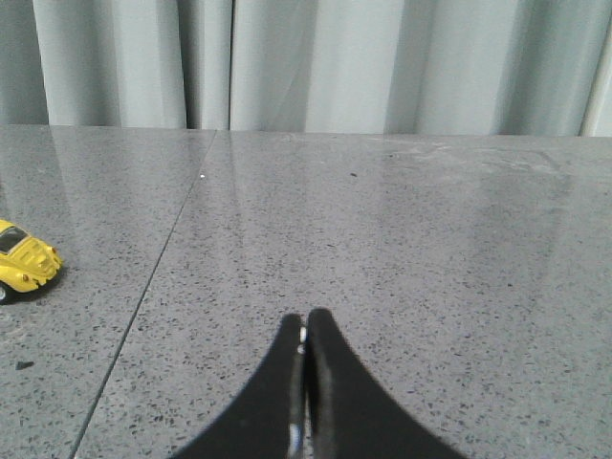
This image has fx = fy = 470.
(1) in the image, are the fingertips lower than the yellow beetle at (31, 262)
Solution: yes
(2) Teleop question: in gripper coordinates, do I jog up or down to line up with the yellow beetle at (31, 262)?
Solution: down
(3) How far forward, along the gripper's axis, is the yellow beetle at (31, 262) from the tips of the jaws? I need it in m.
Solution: 0.155 m
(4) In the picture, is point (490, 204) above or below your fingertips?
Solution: above
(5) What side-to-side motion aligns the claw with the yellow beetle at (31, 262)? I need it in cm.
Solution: left 16.5 cm
